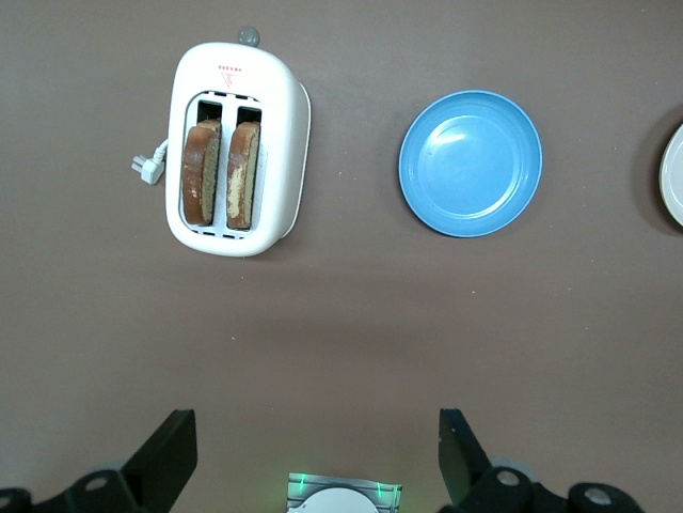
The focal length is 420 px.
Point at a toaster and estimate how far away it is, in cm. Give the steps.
Position in the image: (231, 82)
Endpoints: (226, 255), (247, 46)
Size in pixels = √((247 - 226)² + (255 - 46)²) = 210 px
Real size ≈ 21.7 cm
Distance from the camera = focal length · real size / size in pixels = 420 · 21.7 / 210 = 43.4 cm
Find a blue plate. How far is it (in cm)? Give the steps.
Position in the image: (471, 162)
Endpoints: (470, 91), (470, 236)
Size in pixels = 236 - 91 = 145 px
Real size ≈ 19.7 cm
Distance from the camera = focal length · real size / size in pixels = 420 · 19.7 / 145 = 57.1 cm
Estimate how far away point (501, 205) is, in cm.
59.0
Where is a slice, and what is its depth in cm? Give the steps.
Position in the image: (203, 146)
Endpoints: (194, 223), (204, 121)
Size in pixels = √((204 - 194)² + (223 - 121)²) = 102 px
Real size ≈ 10.2 cm
Distance from the camera = focal length · real size / size in pixels = 420 · 10.2 / 102 = 42.0 cm
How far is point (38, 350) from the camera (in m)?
0.658
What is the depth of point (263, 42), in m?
0.557
